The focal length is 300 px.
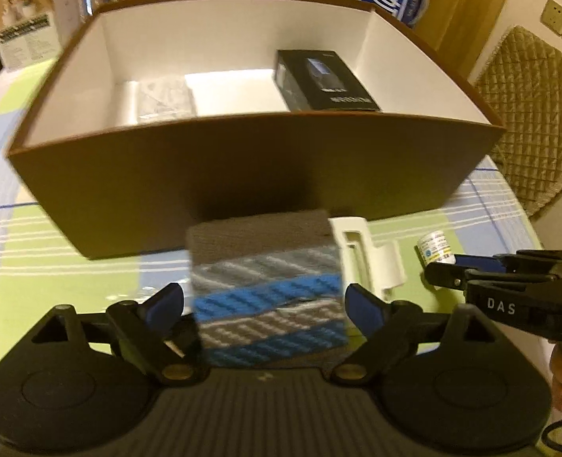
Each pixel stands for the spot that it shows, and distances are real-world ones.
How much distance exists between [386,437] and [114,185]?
153mm

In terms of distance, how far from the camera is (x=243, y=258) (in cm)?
16.3

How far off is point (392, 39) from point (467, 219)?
0.741 ft

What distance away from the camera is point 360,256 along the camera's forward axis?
0.684 ft

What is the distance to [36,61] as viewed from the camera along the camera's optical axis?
1.025 feet

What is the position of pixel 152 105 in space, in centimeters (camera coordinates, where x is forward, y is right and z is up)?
(25.7, -12.8, 12.2)

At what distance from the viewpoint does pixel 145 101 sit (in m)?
0.259

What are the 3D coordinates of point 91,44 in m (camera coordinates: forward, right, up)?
(0.200, -0.182, 0.177)

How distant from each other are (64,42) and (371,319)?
1.882 ft

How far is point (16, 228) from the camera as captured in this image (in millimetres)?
190

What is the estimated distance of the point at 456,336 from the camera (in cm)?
7.1

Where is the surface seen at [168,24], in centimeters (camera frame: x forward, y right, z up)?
(25.3, -12.3, 22.6)

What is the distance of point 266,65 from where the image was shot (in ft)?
1.117

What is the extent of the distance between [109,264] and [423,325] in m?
0.208

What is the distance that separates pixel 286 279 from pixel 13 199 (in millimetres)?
277

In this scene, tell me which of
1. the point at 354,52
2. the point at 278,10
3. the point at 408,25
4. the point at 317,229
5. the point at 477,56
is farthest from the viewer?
the point at 477,56

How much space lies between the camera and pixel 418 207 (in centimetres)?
25.8

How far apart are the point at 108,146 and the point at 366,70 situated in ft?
1.173

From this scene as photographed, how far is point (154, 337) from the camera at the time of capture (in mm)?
74

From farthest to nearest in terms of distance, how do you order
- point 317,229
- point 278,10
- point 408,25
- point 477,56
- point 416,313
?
point 477,56
point 408,25
point 278,10
point 317,229
point 416,313

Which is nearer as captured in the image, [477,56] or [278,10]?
[278,10]

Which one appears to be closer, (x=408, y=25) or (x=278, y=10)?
(x=278, y=10)

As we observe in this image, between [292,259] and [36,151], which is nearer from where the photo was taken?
[36,151]
